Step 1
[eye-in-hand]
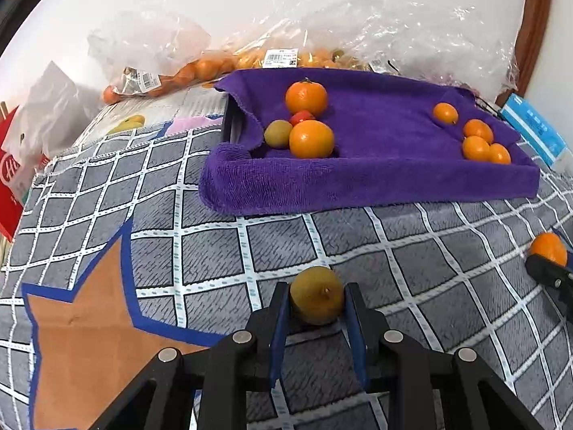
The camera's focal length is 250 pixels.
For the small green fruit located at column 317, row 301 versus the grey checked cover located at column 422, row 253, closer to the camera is the small green fruit.
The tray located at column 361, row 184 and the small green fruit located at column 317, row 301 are 8.0 cm apart.
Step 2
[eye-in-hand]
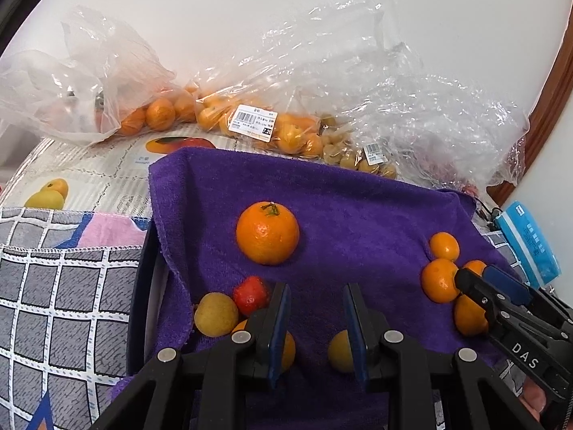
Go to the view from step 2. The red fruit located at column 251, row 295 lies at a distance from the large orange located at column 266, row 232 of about 4.2 cm.
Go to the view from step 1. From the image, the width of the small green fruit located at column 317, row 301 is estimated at 2.5 cm.
